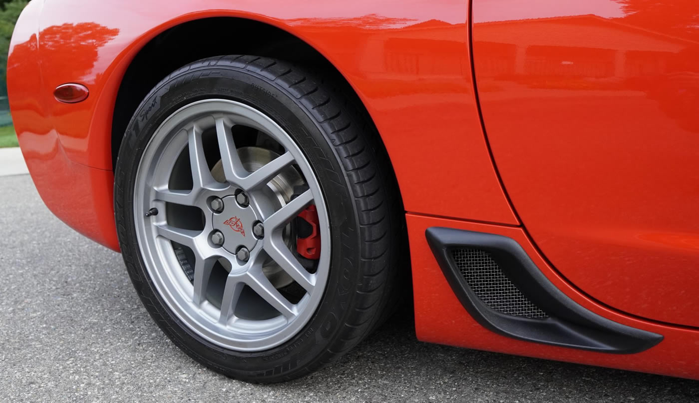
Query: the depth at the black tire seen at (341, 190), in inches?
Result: Around 74.4 inches
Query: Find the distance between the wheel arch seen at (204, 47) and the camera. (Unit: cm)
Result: Around 219.5 centimeters
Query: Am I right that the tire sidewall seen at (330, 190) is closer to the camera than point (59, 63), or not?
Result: Yes
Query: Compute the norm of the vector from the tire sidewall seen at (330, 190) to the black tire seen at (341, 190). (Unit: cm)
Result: Around 2.5 centimeters
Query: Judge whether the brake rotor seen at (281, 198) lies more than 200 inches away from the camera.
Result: No
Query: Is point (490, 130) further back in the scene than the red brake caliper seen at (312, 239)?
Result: No
